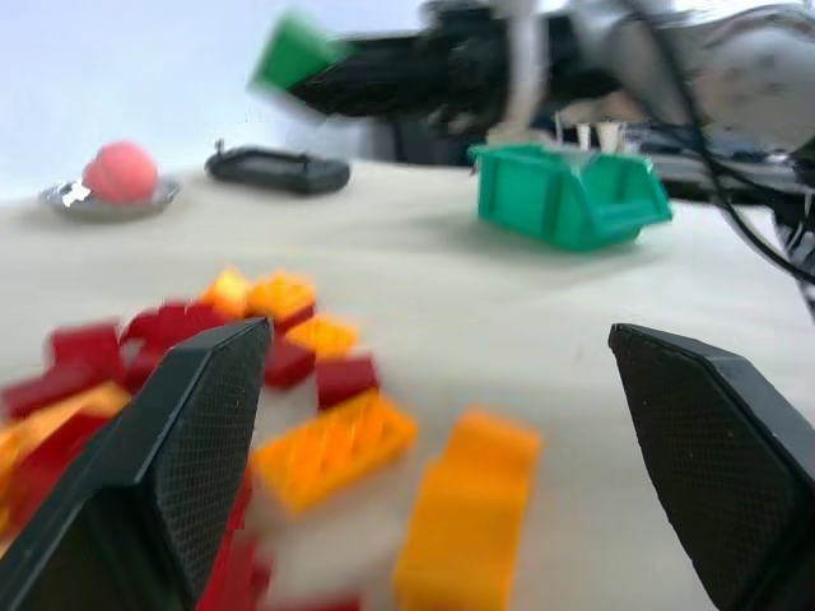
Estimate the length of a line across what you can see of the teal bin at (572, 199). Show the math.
True size ≈ 19.4 cm
Endpoints: (479, 187), (670, 212)
Size in the image = √((670 - 479)² + (212 - 187)²) = 193 px
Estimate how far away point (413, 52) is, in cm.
23.7
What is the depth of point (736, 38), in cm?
22.6
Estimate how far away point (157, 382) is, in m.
0.069
